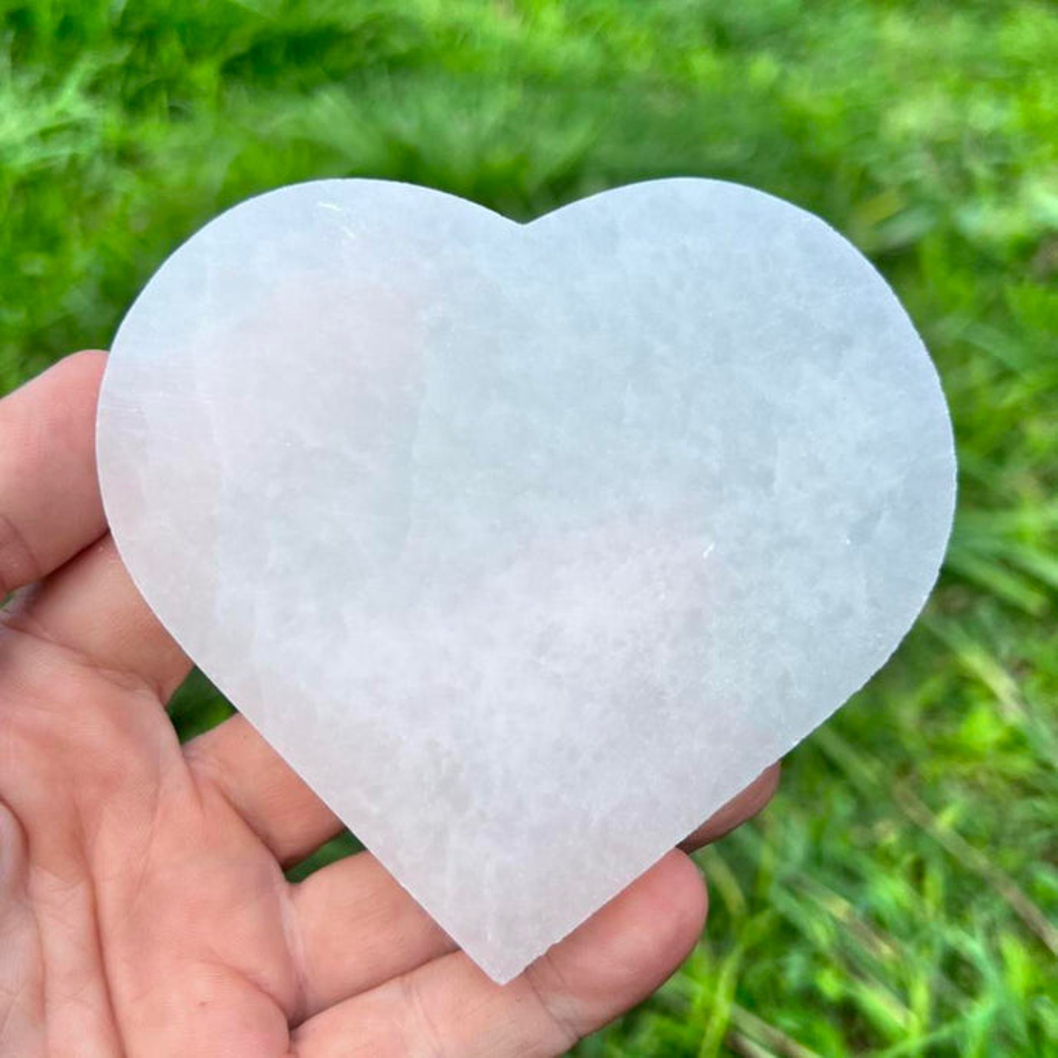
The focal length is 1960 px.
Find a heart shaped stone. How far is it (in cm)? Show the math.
Position in the image: (528, 511)
Opposite edges: (105, 480), (939, 548)
Size in the image = sqrt((939 - 105)^2 + (548 - 480)^2) = 837 px
True size: about 10.2 cm
Depth = focal length * true size / size in the image = 1960 * 10.2 / 837 = 23.9 cm
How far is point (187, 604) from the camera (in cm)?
23.9
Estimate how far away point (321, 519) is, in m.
0.238
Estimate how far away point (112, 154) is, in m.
0.313
